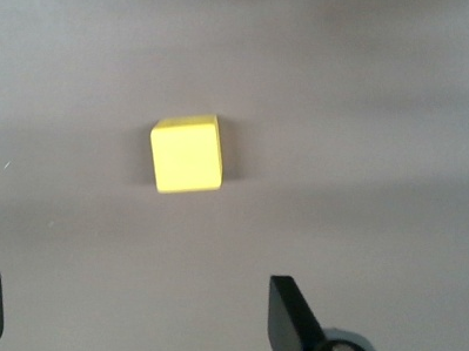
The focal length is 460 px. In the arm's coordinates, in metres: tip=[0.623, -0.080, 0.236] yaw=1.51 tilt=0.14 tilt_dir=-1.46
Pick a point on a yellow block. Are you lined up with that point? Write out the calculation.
Yellow block: pixel (186, 149)
Spot straight below the gripper: (186, 166)
Offset right in the image ≈ -0.001 m
Offset up in the image ≈ 0.013 m
Image right, in the arm's axes = (cos(yaw), sin(yaw)) = (cos(1.51), sin(1.51)) = (0.061, 0.998)
Image up, in the arm's axes = (-sin(yaw), cos(yaw)) = (-0.998, 0.061)
Move = offset right × image right + offset up × image up = -0.001 × (0.061, 0.998) + 0.013 × (-0.998, 0.061) = (-0.013, 0.000) m
New position = tip + move = (0.623, -0.080) + (-0.013, 0.000) = (0.610, -0.080) m
Length of the move = √((-0.013)² + 0.000²) = 0.013 m
Lined up (within 0.02 m)? 0.013 < 0.02, so yes
